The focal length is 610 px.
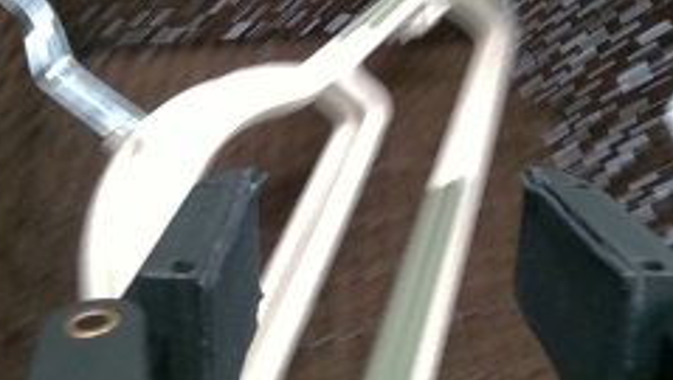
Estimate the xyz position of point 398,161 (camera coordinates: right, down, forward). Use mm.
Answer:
(31, -14, 304)

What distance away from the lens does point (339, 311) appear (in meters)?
0.26

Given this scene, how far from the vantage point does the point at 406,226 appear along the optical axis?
0.28 meters

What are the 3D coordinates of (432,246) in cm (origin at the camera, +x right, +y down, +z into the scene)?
(4.3, 2.5, 27.8)

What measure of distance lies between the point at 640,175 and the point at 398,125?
116mm

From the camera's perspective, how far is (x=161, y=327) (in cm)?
7.4

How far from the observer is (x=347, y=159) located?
247mm

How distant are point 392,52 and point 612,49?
0.12 metres

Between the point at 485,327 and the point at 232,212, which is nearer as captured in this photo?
the point at 232,212

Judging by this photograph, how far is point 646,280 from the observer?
72 millimetres

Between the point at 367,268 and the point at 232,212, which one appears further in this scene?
the point at 367,268

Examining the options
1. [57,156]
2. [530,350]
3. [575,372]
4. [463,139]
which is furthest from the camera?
[463,139]

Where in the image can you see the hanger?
(356, 136)

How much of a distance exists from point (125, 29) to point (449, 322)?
222 millimetres

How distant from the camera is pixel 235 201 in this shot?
93mm

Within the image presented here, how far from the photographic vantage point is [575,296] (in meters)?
0.08

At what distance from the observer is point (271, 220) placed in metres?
0.28
